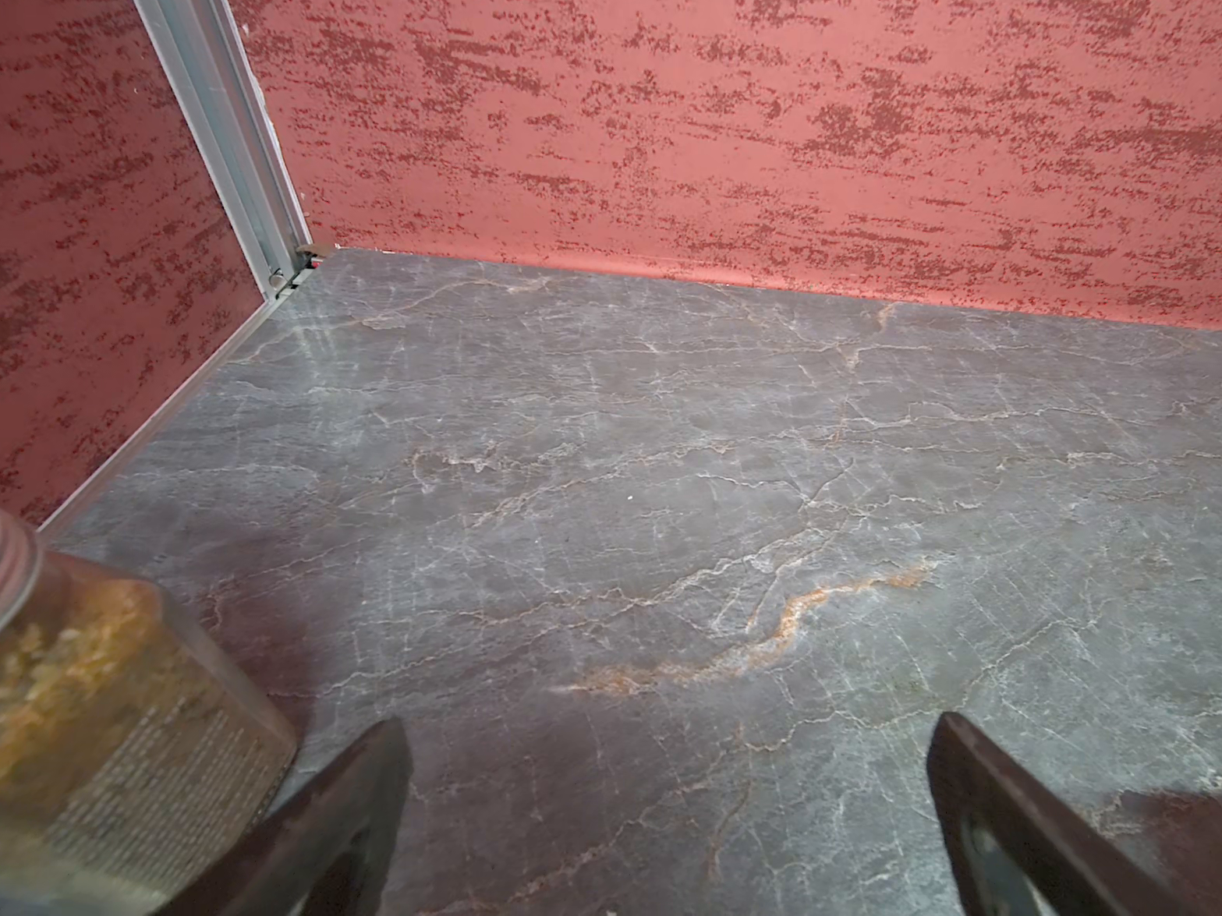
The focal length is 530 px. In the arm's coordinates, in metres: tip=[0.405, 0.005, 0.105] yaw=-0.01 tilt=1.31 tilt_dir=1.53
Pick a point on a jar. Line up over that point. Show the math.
Jar: at (108, 751)
Going straight down, the gripper lands at: (631, 882)
Offset right in the image ≈ -0.114 m
Offset up in the image ≈ 0.008 m
Image right, in the arm's axes = (cos(yaw), sin(yaw)) = (cos(-0.01), sin(-0.01)) = (1.000, -0.010)
Image up, in the arm's axes = (-sin(yaw), cos(yaw)) = (0.010, 1.000)
Move = offset right × image right + offset up × image up = -0.114 × (1.000, -0.010) + 0.008 × (0.010, 1.000) = (-0.114, 0.009) m
Target = tip + move = (0.405, 0.005) + (-0.114, 0.009) = (0.291, 0.014) m
Length of the move = √((-0.114)² + 0.009²) = 0.114 m
Lined up already (within 0.02 m)? 0.114 ≥ 0.02, so no
